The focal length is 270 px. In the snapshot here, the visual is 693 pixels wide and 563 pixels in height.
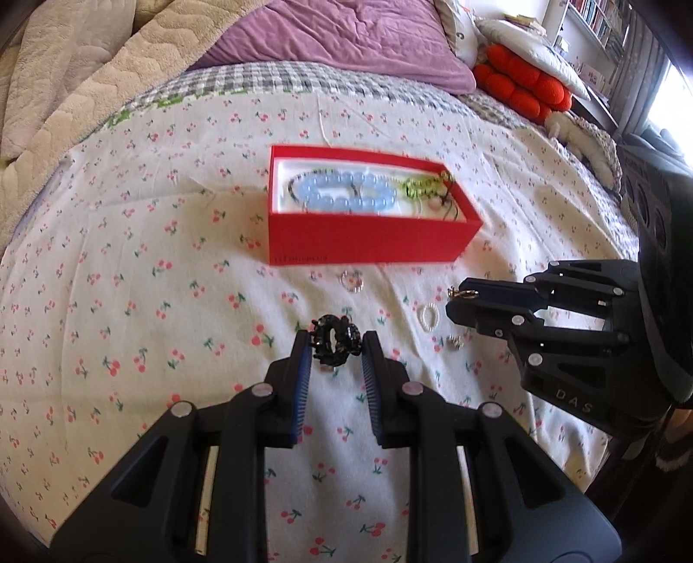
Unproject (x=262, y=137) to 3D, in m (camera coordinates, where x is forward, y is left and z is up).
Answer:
(0.300, 0.092, 0.172)

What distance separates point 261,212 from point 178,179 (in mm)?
100

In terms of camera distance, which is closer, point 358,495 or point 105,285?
point 358,495

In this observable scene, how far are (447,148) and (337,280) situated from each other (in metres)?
0.29

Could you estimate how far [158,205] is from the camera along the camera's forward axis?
214 mm

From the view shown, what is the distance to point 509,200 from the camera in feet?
1.10

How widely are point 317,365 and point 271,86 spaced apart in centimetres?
39.1

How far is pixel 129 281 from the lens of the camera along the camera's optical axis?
0.17 meters

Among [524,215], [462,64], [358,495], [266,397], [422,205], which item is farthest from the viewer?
[462,64]

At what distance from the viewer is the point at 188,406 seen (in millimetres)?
64

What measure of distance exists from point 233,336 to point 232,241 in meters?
0.08

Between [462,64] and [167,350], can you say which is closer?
[167,350]

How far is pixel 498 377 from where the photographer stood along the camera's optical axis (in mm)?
180

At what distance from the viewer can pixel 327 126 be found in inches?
13.20

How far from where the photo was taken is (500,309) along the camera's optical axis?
12.2cm

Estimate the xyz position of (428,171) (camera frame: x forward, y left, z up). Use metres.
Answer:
(0.255, -0.099, 0.107)

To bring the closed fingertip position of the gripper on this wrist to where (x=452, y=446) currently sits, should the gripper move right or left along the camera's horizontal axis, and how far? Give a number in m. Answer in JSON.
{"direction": "right", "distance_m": 0.030}

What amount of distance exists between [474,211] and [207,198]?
246 mm

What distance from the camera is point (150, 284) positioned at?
0.17 metres

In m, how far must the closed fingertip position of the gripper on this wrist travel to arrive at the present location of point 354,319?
0.06

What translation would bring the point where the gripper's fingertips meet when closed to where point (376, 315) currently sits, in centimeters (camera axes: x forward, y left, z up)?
(6.7, -3.1, 0.3)

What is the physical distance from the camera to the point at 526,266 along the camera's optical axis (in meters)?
0.26

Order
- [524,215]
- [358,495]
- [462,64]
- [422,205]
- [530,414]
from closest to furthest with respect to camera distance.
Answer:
[358,495], [530,414], [422,205], [524,215], [462,64]

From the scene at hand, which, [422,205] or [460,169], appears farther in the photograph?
[460,169]

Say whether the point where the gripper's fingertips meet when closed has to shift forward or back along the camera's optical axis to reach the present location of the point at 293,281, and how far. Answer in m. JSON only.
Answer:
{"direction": "forward", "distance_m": 0.071}

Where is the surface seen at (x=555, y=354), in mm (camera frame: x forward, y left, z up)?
(88, -103, -38)

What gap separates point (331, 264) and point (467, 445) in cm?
17.2
